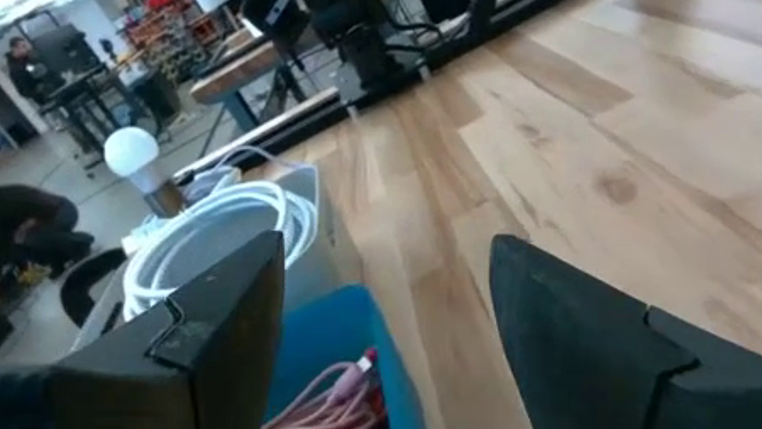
The gripper needs to line up with the blue bin at <337, 326>; what side-to-side move does that take, in cm?
-> 1.5 cm left
how far is the blue bin at <337, 326> in front of gripper along the direction its pointing
[a] 9.1 cm
[b] 16.5 cm
[c] 5.0 cm
-> [b]
